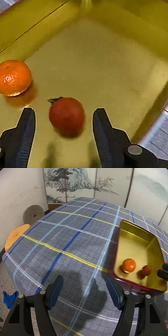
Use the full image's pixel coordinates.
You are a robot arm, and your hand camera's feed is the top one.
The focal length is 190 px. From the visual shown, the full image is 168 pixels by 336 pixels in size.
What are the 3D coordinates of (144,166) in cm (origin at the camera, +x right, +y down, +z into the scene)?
(2.4, 3.3, 7.0)

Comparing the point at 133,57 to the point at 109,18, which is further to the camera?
the point at 109,18

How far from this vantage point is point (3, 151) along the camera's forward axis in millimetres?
75

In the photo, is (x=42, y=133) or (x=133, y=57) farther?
(x=133, y=57)

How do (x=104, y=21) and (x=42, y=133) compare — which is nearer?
(x=42, y=133)

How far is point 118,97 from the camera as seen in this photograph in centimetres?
19.0

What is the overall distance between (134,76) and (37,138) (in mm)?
117

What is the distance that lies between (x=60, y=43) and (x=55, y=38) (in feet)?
0.034

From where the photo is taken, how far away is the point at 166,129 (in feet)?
0.576

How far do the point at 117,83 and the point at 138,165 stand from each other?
13.2 centimetres

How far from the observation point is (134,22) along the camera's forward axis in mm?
238

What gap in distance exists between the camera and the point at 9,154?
0.249ft

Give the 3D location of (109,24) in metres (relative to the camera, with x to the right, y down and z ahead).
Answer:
(0.034, -0.074, 0.235)

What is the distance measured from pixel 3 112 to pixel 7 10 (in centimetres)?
10.7

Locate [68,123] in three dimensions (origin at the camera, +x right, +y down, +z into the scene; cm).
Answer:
(-1.2, 3.2, 15.4)

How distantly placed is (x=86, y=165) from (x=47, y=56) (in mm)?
123

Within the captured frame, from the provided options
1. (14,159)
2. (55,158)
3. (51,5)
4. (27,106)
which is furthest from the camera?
(51,5)

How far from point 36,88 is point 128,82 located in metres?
0.095

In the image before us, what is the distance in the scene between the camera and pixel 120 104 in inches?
7.38

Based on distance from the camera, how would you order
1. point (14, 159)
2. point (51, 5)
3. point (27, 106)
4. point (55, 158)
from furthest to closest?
point (51, 5), point (27, 106), point (55, 158), point (14, 159)

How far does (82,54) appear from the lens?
21.3 centimetres

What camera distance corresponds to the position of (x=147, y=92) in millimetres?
193

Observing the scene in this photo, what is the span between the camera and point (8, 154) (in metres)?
0.076
